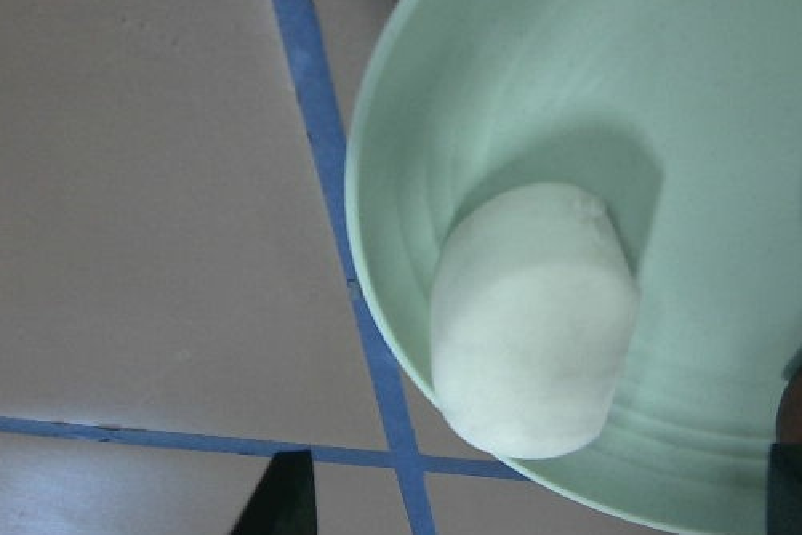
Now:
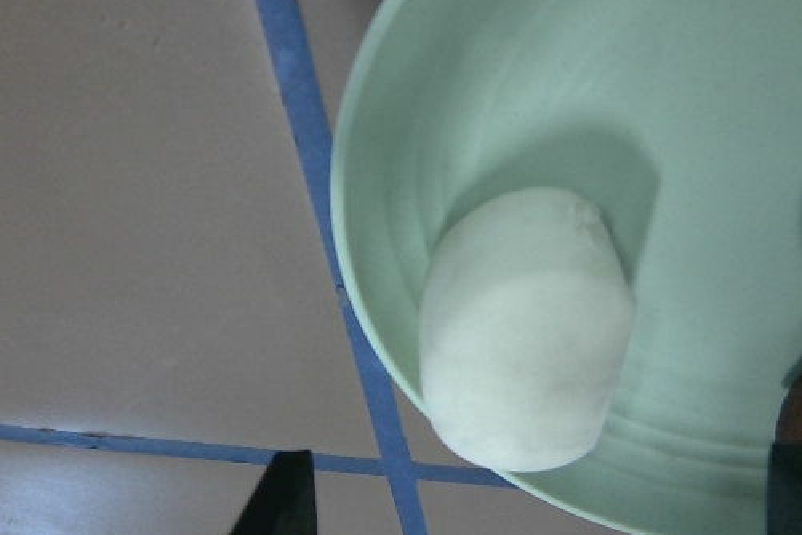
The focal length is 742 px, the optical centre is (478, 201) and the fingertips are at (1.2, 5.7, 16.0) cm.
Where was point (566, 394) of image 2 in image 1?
[572, 381]
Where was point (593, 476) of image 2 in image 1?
[597, 466]
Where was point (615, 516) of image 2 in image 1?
[619, 505]
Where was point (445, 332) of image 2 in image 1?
[456, 321]
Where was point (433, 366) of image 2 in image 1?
[443, 355]
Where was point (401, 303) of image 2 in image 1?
[411, 296]
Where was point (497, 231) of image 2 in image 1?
[505, 224]
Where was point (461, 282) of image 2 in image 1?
[471, 274]
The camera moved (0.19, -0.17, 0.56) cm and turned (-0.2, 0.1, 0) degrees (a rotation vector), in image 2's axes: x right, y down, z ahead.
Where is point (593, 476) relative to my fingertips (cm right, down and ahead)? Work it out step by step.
Same point in image 1: (597, 466)
Lens distortion: small
Without the rotation = (597, 466) rotated by (0.2, -0.1, 0) degrees = (596, 463)
Disparity in y = 463 - 476 = -13 px
Pixels from centre = 463 - 201 = 262 px
Depth = (focal length * move down - pixels from centre * move ahead) / disparity = (742 * (-0.17) - 262 * 0.56) / (-13) = (-126.14 - 146.72) / (-13) = -272.86 / (-13) = 21.0 cm
Right of the camera = (x - centre x) * depth / focal length = (593 - 478) * 21.0 / 742 = 3.3 cm
Down from the camera = (y - centre y) * depth / focal length = (476 - 201) * 21.0 / 742 = 7.8 cm
Offset = (right, down, depth) - fingertips = (3.3, 7.8, 21.0) - (1.2, 5.7, 16.0) = (2.1, 2.1, 5.0) cm
Between the fingers? no
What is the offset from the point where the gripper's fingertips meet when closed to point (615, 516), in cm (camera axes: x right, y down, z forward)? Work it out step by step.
Same point in image 1: (619, 505)
Lens distortion: small
Without the rotation = (619, 505) rotated by (0.2, -0.1, 0) degrees = (617, 502)
Disparity in y = 502 - 516 = -14 px
Pixels from centre = 502 - 201 = 301 px
Depth = (focal length * move down - pixels from centre * move ahead) / disparity = (742 * (-0.17) - 301 * 0.56) / (-14) = (-126.14 - 168.56) / (-14) = -294.7 / (-14) = 21.1 cm
Right of the camera = (x - centre x) * depth / focal length = (615 - 478) * 21.1 / 742 = 3.9 cm
Down from the camera = (y - centre y) * depth / focal length = (516 - 201) * 21.1 / 742 = 9.0 cm
Offset = (right, down, depth) - fingertips = (3.9, 9.0, 21.1) - (1.2, 5.7, 16.0) = (2.7, 3.3, 5.1) cm
Between the fingers? no
